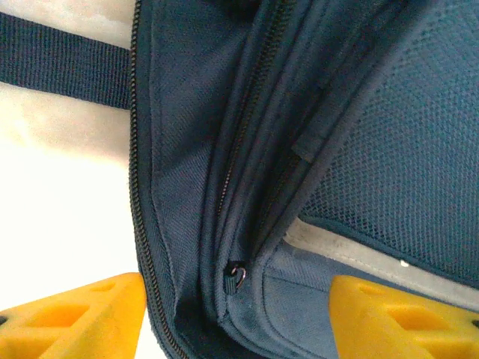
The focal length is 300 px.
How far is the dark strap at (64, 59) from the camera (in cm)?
11.8
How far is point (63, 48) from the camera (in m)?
0.115
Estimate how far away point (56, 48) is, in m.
0.115
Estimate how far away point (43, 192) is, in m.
0.129
